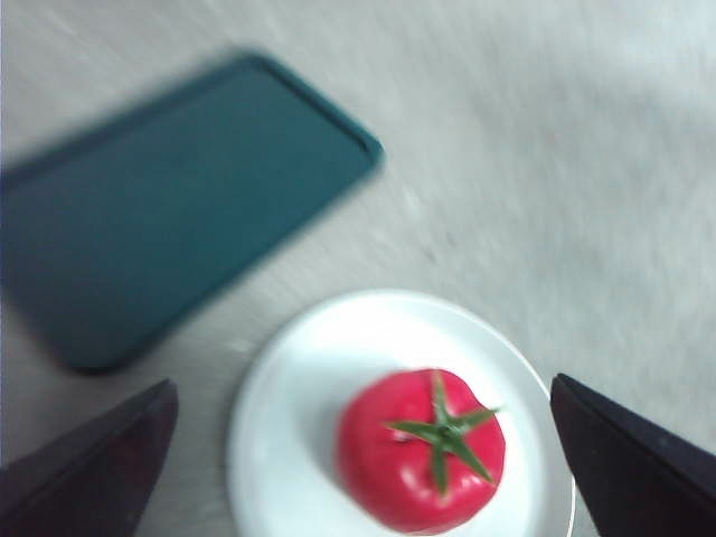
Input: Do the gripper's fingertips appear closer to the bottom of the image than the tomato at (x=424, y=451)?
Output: No.
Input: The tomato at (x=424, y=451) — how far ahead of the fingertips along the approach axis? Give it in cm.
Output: Estimated 8.4 centimetres.
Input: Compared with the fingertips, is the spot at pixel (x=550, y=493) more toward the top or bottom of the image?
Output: The spot at pixel (x=550, y=493) is closer to the bottom edge than the fingertips.
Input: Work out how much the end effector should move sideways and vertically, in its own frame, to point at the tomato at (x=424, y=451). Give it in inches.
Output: It's 1.0 inches right and 3.5 inches down in the gripper's frame.
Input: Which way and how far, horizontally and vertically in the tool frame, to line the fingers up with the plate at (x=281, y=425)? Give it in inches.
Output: In gripper coordinates, pointing the fingers straight at the plate at (x=281, y=425) calls for a shift of 1.9 inches left and 4.3 inches down.
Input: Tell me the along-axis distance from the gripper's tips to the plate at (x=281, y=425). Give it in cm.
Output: 12.8 centimetres from the fingertips.
